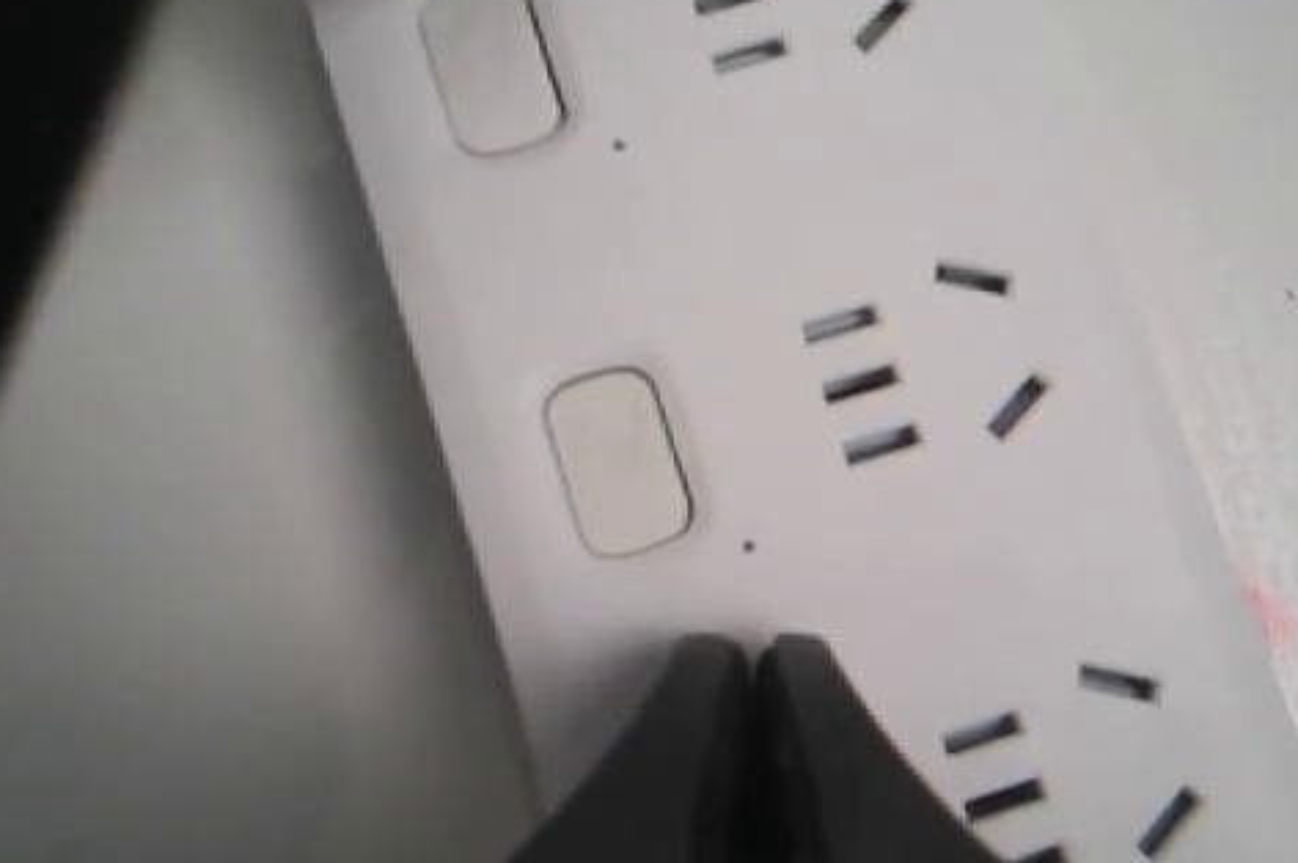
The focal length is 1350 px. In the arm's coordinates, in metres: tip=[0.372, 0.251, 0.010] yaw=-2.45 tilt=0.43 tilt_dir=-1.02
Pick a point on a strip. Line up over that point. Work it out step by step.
Strip: at (955, 545)
Going straight down, the gripper lands at: (725, 762)
Error right in the image ~ 0.019 m
Error up in the image ~ 0.023 m
Image right, in the arm's axes = (cos(yaw), sin(yaw)) = (cos(-2.45), sin(-2.45)) = (-0.770, -0.638)
Image up, in the arm's axes = (-sin(yaw), cos(yaw)) = (0.638, -0.770)
Move = error right * image right + error up * image up = 0.019 * (-0.770, -0.638) + 0.023 * (0.638, -0.770) = (0.000, -0.030) m
Target = tip + move = (0.372, 0.251) + (0.000, -0.030) = (0.372, 0.221) m
Distance to move = sqrt(0.000**2 + (-0.030)**2) = 0.030 m
Lined up to begin with (within 0.02 m)? 0.030 >= 0.02, so no
